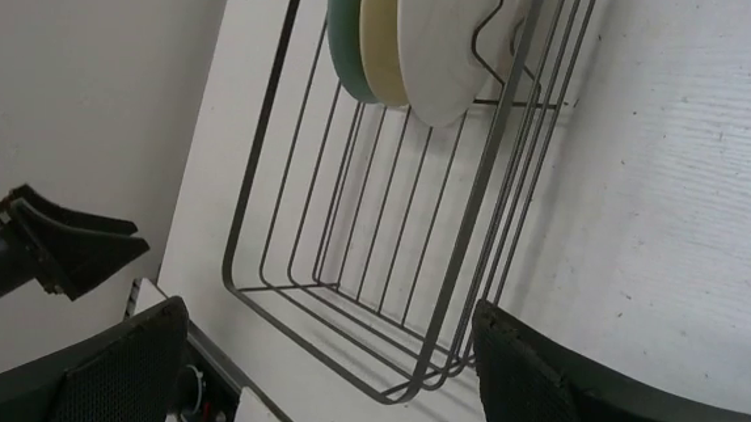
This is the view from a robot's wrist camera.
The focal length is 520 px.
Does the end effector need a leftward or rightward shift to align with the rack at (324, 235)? left
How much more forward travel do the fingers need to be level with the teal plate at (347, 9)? 27.3 centimeters
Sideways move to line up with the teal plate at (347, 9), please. 0.3 centimeters to the right
